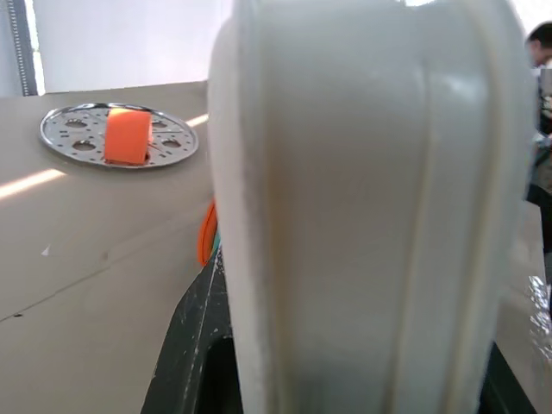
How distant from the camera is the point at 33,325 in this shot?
27.0cm

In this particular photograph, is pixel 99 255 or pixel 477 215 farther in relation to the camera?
pixel 99 255

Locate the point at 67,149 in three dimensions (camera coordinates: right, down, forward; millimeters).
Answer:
(-293, -82, 476)

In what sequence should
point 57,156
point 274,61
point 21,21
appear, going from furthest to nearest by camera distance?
point 21,21 → point 57,156 → point 274,61

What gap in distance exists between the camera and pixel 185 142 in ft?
1.872

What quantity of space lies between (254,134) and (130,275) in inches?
12.65

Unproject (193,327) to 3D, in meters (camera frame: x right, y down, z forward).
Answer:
(-0.015, 0.022, 0.064)

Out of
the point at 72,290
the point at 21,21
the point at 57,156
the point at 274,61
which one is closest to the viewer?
the point at 274,61

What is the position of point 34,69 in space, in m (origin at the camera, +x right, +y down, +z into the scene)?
(-0.583, -0.335, 0.816)

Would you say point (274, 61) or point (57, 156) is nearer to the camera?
point (274, 61)

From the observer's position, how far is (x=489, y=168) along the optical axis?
0.055 metres

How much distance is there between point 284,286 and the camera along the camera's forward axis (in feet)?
0.185

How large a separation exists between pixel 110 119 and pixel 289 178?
50.3cm

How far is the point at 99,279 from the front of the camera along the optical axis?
319 millimetres

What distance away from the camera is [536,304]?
0.445 metres

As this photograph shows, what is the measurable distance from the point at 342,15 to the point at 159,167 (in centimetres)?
47.9

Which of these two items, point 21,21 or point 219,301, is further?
point 21,21

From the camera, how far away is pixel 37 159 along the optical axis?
448mm

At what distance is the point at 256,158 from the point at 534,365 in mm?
449

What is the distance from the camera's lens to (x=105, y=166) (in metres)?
0.467

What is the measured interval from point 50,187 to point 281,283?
1.468 ft

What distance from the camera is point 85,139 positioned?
50.7 centimetres
